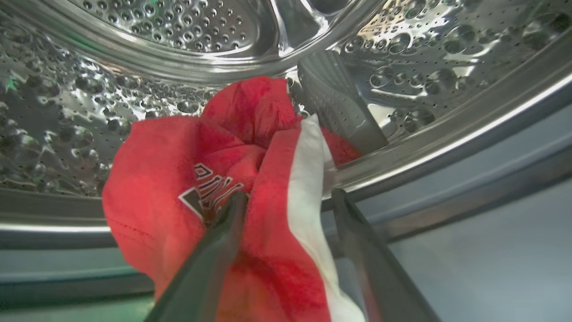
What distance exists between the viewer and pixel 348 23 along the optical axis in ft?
0.799

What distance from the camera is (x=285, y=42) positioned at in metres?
0.268

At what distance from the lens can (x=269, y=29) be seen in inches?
10.15

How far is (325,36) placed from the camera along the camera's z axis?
0.837ft

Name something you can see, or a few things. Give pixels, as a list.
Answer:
- red garment (169,178)

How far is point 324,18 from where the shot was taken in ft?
0.811

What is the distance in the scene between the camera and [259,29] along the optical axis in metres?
0.257

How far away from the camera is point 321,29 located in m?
0.255
